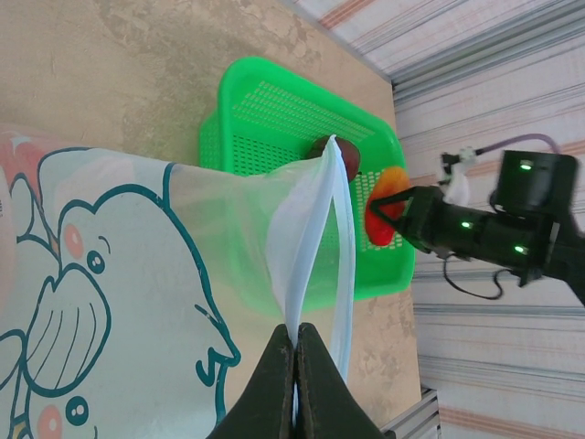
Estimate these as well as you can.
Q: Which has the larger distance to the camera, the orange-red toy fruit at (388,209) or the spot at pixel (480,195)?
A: The spot at pixel (480,195), by depth.
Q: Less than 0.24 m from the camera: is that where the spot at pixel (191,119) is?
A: nope
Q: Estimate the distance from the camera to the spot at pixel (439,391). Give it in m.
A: About 0.781 m from the camera.
